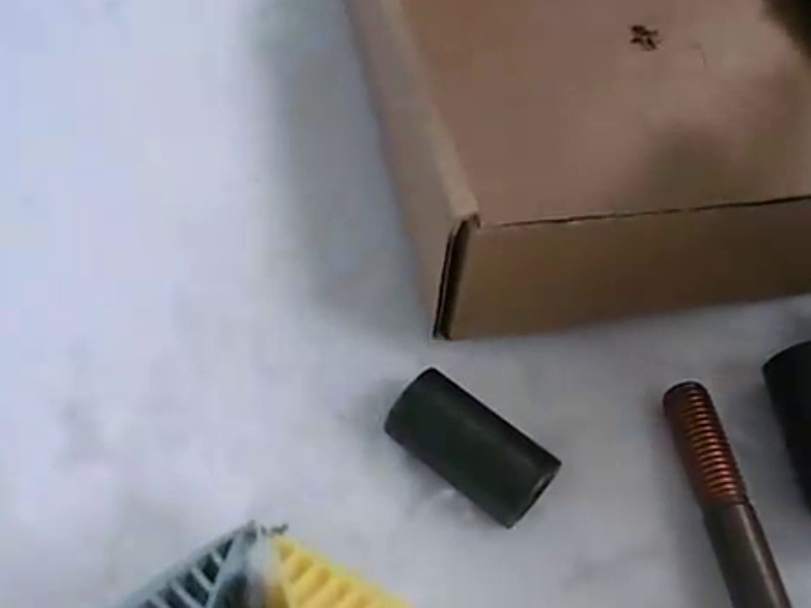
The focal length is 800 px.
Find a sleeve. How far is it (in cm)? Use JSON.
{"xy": [471, 447], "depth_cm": 17.2}
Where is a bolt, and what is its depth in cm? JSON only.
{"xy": [749, 566], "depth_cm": 16.1}
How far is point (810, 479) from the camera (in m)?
0.168
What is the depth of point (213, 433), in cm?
19.6
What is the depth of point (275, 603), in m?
0.115
